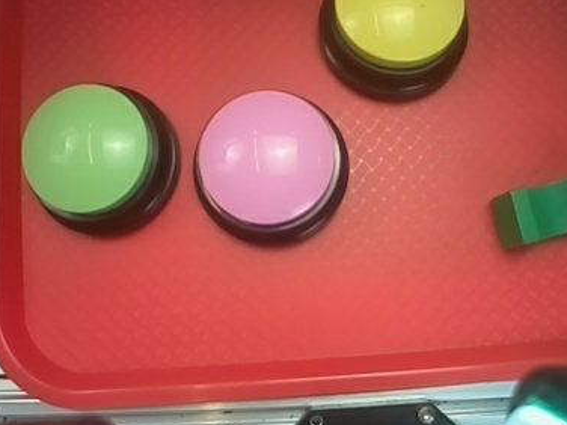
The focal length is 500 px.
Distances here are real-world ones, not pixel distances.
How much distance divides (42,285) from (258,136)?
15.5 cm

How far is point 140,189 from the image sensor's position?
0.896 feet

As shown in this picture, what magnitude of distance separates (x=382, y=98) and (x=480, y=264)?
113 millimetres

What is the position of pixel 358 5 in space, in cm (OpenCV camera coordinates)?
(3.9, -10.9, 26.9)

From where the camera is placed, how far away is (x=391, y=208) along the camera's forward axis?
0.288m

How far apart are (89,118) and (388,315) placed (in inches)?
7.59

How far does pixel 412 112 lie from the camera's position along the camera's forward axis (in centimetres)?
29.6

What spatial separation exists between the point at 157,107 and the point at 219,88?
1.49 inches

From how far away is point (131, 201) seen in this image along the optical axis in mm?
274

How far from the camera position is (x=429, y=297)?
0.912ft

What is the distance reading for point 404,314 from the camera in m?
0.277

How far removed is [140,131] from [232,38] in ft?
0.285

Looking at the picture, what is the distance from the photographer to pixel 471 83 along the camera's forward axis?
0.297m

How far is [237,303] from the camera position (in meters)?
0.285

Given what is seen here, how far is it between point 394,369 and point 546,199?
0.417 ft

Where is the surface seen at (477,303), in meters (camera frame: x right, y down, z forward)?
(0.111, 0.052, 0.275)

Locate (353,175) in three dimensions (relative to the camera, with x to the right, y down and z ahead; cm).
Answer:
(4.0, -2.2, 29.3)

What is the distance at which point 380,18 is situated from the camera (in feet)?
0.877
